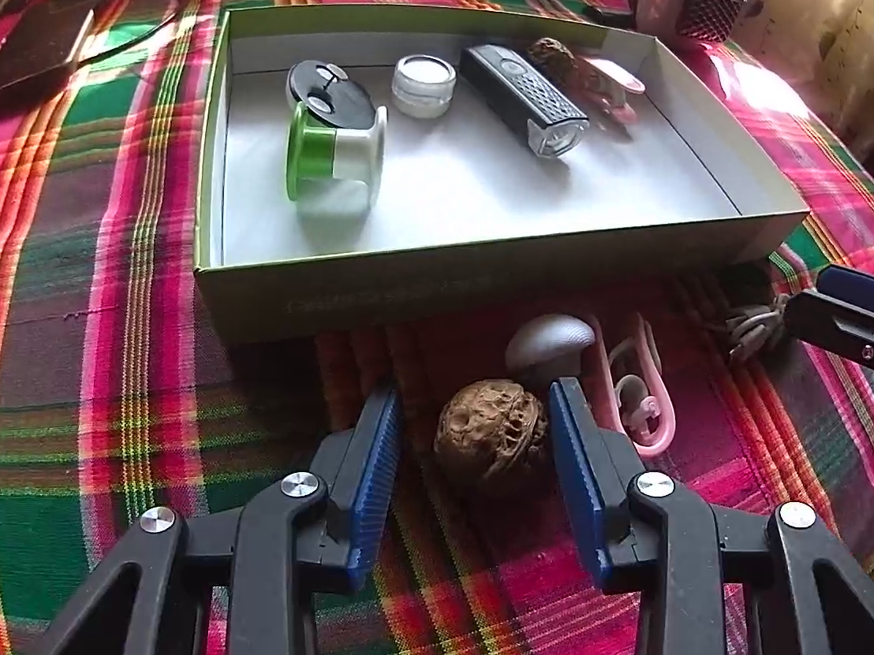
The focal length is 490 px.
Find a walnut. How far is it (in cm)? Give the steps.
Location: (493, 428)
Edges: (435, 438), (545, 438)
Size in the image = 545 - 435 = 110 px
Real size: about 2.6 cm
Depth = focal length * real size / size in the image = 490 * 2.6 / 110 = 11.6 cm
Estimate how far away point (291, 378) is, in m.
0.125
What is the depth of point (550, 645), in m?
0.095
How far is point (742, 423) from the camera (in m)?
0.149
